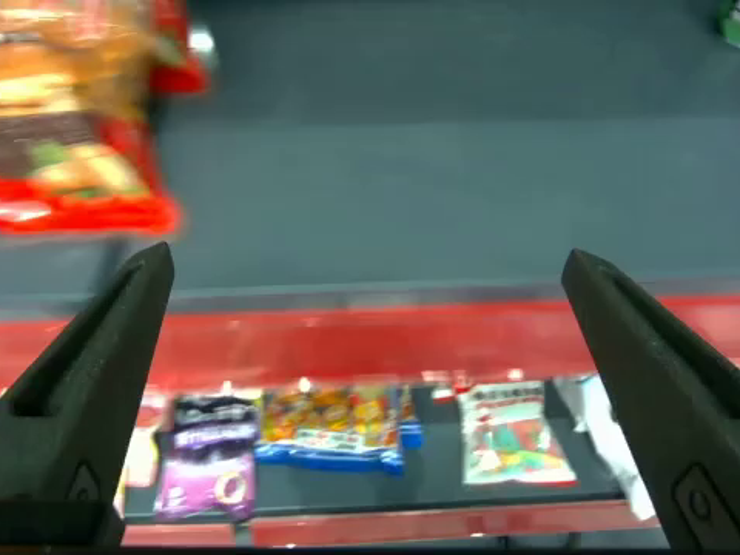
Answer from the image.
<question>Camera-to-surface at (509, 306) range (centimeters)? Leave out the unit.</question>
<answer>20.6</answer>
<question>Seen from the camera, which is farther off, the surface at (404, 292) or the surface at (185, 136)?</question>
<answer>surface at (185, 136)</answer>
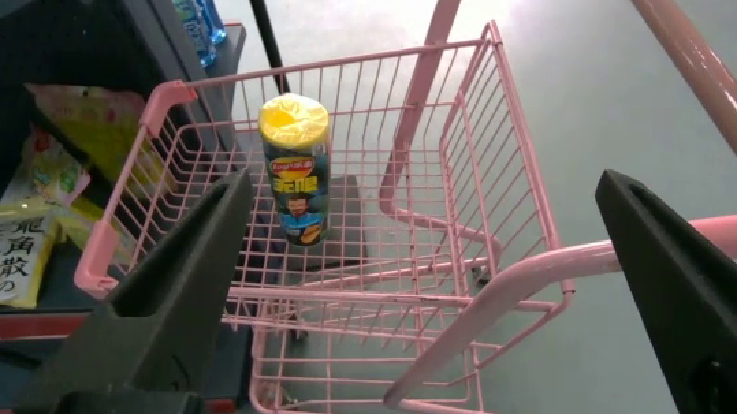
<question>Camera-to-surface at (572, 372) range (centimeters)? Leave out the unit.</question>
<answer>103.2</answer>
<question>Seen from the camera, which is farther off, the surface at (12, 194) or the surface at (717, 90)?</question>
<answer>surface at (12, 194)</answer>
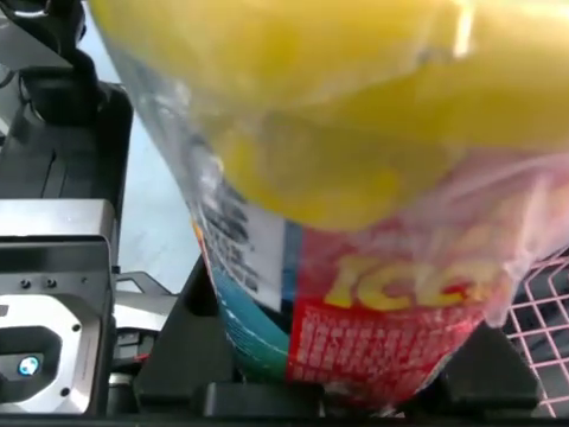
<question>Camera-to-surface at (12, 31) range (centimeters)? Leave out the unit.</question>
<answer>37.1</answer>
<question>Seen from the camera, which is farther off, the surface at (16, 204) or the surface at (147, 212)?</question>
<answer>surface at (147, 212)</answer>
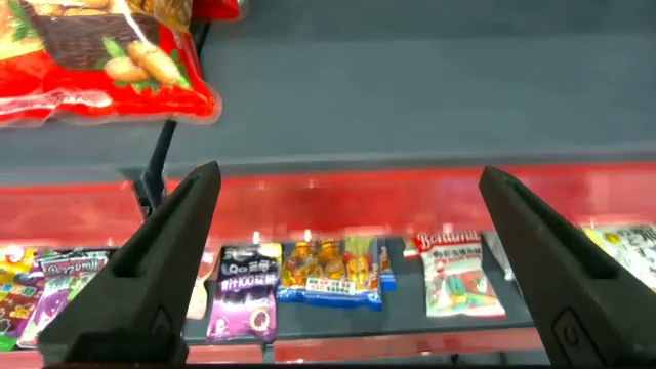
<question>Camera-to-surface at (248, 56) range (centimeters)? Leave out the unit.</question>
<answer>23.3</answer>
<question>Seen from the camera, which is farther off, the surface at (537, 214) or the surface at (519, 129)?</question>
<answer>surface at (519, 129)</answer>
